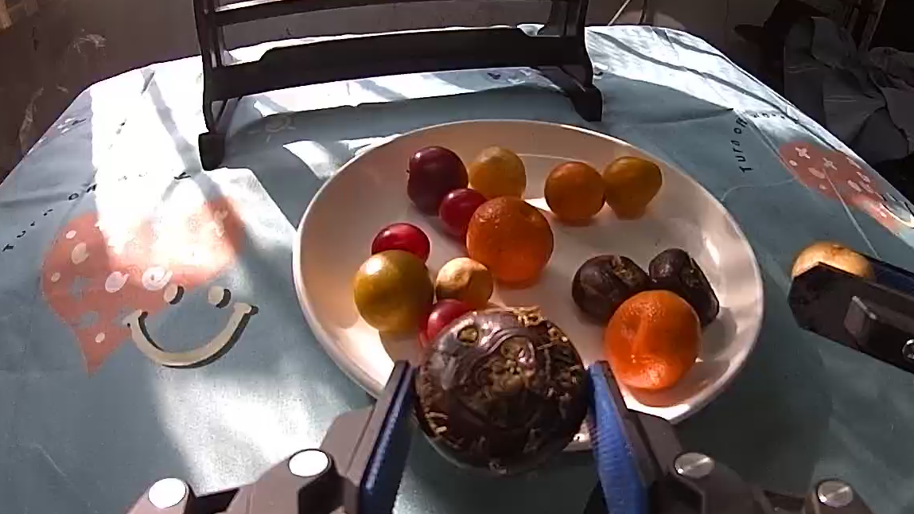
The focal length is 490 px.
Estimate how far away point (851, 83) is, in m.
0.868
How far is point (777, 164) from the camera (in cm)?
39.5
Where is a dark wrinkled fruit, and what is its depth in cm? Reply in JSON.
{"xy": [501, 383], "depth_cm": 10.5}
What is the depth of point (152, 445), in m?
0.170
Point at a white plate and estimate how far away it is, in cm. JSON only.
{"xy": [364, 196], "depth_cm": 29.3}
